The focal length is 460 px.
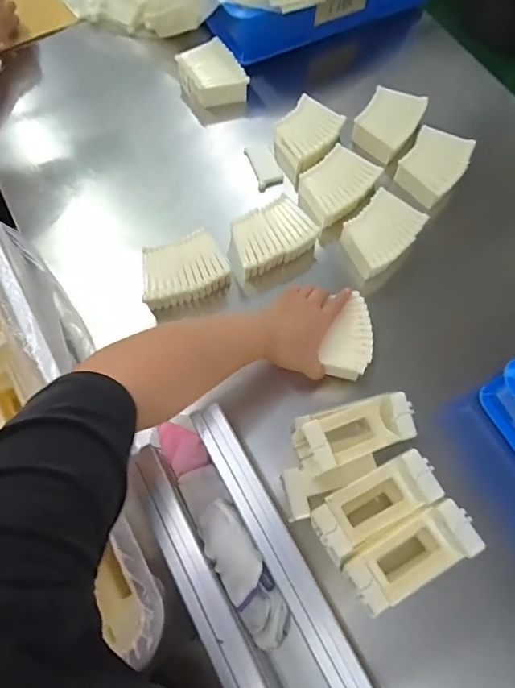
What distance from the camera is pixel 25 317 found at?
1.506 feet

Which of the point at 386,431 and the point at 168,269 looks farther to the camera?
the point at 168,269

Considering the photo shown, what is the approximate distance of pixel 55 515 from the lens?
0.760ft

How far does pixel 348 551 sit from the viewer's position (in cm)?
44.0

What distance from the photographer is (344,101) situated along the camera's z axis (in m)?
0.95

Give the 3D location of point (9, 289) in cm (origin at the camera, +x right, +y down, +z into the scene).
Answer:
(-25.4, -5.6, 47.5)

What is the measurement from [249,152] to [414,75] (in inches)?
13.32

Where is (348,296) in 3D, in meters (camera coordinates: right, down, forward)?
(0.111, -0.057, 0.565)

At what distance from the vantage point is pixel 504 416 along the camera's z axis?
1.815ft

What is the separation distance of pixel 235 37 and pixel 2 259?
1.947 feet

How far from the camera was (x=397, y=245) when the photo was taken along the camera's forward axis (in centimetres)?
61.8

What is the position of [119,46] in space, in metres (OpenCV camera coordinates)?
(-0.250, -0.538, 0.840)

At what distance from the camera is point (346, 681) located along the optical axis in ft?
1.23

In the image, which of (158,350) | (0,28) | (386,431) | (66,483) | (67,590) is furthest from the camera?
(0,28)

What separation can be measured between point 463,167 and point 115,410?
0.60 m

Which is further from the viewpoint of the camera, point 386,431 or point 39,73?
point 39,73

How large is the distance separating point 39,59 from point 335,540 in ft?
2.90

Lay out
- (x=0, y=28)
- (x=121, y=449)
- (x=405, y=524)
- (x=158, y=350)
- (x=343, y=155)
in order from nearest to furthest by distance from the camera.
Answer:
(x=121, y=449) < (x=158, y=350) < (x=405, y=524) < (x=343, y=155) < (x=0, y=28)

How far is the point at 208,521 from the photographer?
402mm

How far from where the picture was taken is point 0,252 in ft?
1.59

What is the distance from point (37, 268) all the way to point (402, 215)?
509mm

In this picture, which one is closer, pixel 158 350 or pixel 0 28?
pixel 158 350

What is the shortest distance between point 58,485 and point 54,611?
0.06 m
